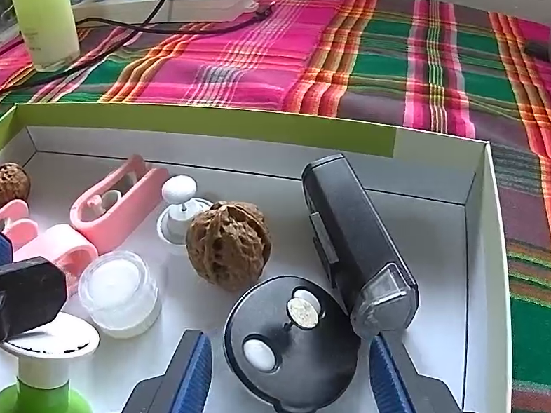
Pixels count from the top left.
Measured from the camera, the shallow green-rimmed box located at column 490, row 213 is 13.8 centimeters away.
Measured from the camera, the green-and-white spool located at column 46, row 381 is 10.4 centimeters away.
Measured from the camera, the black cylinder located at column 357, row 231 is 13.7 centimeters away.
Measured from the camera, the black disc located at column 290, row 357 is 11.7 centimeters away.
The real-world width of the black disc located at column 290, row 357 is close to 4.1 centimeters.
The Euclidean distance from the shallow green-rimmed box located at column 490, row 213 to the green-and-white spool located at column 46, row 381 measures 15.1 centimeters.
